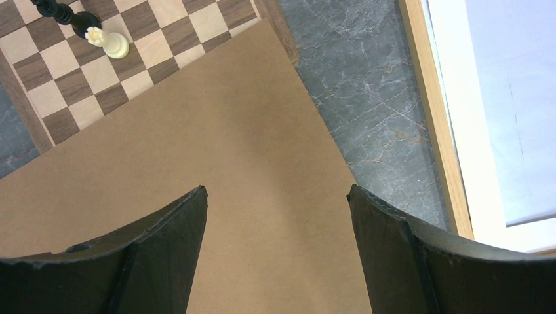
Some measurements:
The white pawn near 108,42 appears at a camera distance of 26.0 cm.
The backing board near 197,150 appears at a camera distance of 29.5 cm.
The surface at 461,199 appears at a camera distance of 30.8 cm.
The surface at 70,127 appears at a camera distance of 29.3 cm.
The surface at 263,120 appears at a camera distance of 29.0 cm.
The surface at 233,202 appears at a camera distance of 30.5 cm.
